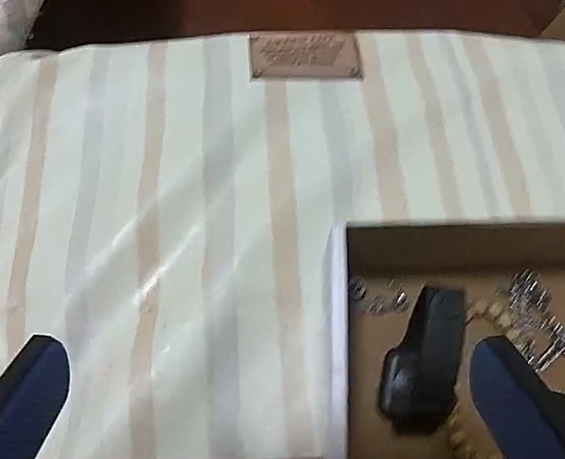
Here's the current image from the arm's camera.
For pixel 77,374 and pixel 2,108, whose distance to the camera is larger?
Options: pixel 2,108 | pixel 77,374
pixel 2,108
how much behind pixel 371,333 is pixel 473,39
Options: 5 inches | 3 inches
3 inches
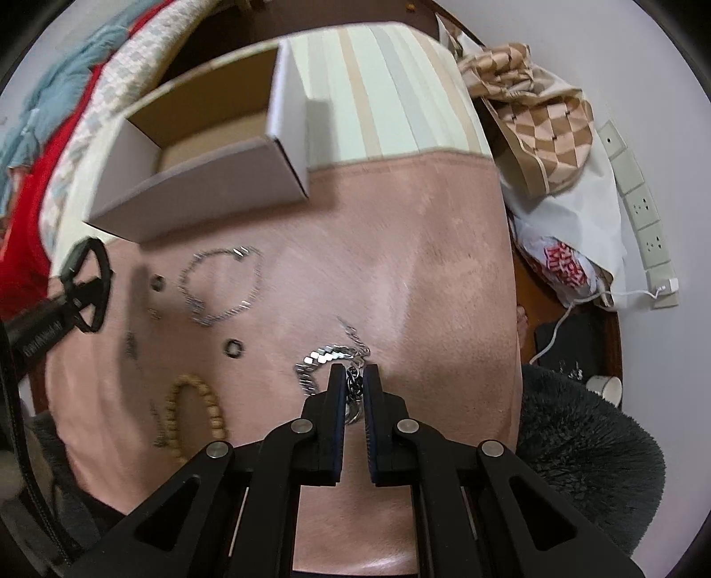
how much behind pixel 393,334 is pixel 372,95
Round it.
1 inch
